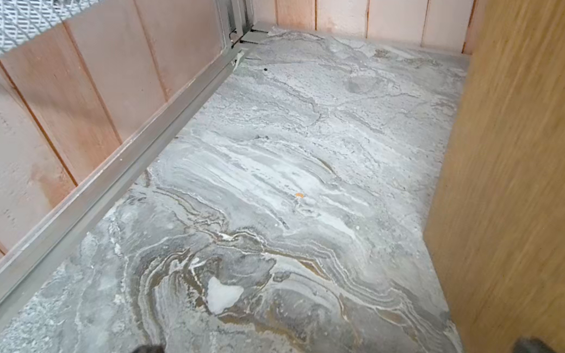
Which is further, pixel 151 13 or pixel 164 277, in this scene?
pixel 151 13

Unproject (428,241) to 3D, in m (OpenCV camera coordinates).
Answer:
(0.089, 0.037, 0.212)

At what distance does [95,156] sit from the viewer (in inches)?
14.04

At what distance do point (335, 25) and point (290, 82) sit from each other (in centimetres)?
14.0

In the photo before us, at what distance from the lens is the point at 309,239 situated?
0.233 m

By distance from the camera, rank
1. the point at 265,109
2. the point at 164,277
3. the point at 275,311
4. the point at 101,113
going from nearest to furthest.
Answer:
the point at 275,311 → the point at 164,277 → the point at 265,109 → the point at 101,113

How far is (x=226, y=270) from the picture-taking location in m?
0.226

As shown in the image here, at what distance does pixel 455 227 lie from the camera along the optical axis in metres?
0.172

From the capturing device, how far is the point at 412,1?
386mm

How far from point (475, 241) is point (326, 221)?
10.4cm

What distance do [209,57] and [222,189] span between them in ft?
0.768

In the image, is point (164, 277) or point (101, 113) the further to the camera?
point (101, 113)

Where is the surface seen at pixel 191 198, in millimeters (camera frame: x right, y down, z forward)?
(-60, 13, 266)

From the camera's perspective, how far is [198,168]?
285mm

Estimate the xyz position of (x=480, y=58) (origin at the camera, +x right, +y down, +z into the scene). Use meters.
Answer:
(0.078, -0.043, 0.131)

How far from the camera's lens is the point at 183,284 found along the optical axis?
0.223 metres

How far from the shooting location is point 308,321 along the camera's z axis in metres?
0.200

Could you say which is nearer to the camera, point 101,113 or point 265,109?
point 265,109

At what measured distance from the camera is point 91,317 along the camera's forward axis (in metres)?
0.218

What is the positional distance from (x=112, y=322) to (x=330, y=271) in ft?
0.386

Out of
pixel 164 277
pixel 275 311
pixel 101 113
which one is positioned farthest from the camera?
pixel 101 113

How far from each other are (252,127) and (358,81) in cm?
11.2

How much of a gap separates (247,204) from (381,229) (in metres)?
0.091
